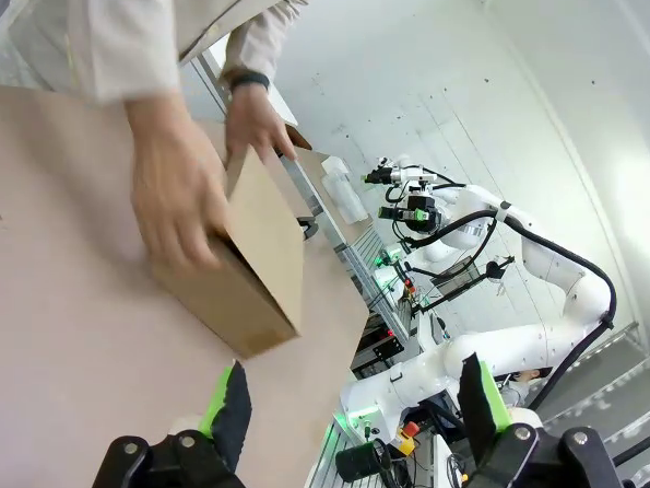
Can you tell me which is farther away, point (89, 387) or point (422, 116)?
Answer: Point (422, 116).
From the camera, how far is point (602, 101)?
Answer: 2.07 meters.
Which has the larger distance to the camera, point (328, 281) or point (521, 439)?
Answer: Point (328, 281).
Give me the depth of point (396, 265).
Answer: 2.26 meters.
How far away from the viewer does point (394, 132) sit?
Answer: 3.23 meters.
Estimate how far point (602, 101) lies from point (422, 116) in the physical scene.
Answer: 1.50 meters.
